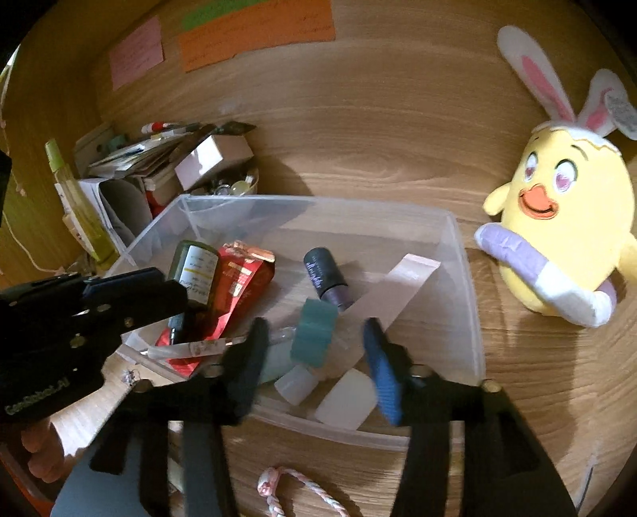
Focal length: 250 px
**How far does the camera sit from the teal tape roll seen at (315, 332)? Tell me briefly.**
Approximately 14.1 cm.

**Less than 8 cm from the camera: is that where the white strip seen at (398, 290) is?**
No

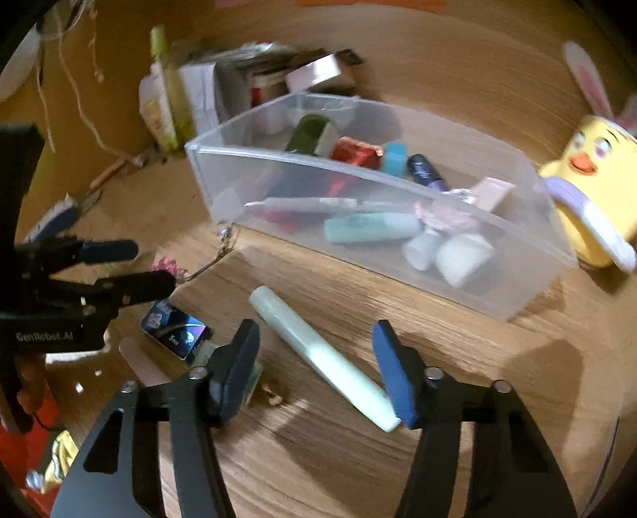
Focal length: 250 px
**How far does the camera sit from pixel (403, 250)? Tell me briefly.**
Approximately 13.8 cm.

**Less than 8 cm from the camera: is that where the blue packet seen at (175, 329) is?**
No

